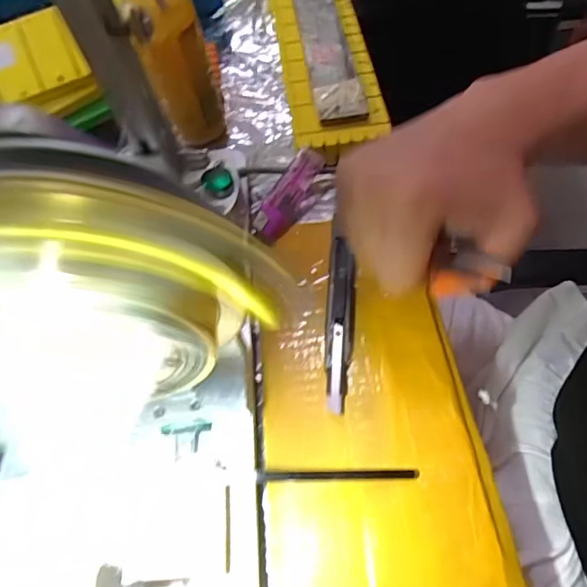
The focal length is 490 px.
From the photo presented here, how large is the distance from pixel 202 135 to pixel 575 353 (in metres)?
0.380

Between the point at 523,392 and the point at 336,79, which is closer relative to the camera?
the point at 523,392

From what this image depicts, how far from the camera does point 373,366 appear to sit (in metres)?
0.307

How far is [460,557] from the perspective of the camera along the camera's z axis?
24.6 centimetres

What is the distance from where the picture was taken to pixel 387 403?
11.66 inches

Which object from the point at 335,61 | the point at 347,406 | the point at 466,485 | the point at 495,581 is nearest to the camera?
the point at 495,581

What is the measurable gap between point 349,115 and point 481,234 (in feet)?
0.686

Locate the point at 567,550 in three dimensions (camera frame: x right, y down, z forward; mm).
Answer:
(172, 161, 282)

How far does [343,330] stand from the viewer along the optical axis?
0.319m

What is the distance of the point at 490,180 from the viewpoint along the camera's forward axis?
0.804 ft

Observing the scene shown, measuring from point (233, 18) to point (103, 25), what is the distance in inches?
12.52

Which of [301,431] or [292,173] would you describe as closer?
[301,431]

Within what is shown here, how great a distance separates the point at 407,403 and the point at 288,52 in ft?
1.198

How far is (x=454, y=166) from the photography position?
0.832ft

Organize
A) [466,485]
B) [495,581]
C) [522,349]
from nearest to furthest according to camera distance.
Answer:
1. [495,581]
2. [466,485]
3. [522,349]

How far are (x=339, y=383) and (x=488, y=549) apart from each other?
0.403ft

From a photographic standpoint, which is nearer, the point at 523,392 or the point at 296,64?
the point at 523,392

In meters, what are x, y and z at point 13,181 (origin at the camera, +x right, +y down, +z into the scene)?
(-0.076, -0.030, 0.142)

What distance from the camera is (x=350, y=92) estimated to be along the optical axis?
1.378 feet

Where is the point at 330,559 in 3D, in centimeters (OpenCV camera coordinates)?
(2.1, 14.5, 25.7)

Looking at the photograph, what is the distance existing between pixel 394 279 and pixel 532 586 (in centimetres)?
21.0

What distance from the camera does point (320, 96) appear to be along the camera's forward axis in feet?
1.410

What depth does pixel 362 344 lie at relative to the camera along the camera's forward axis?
31.4 cm
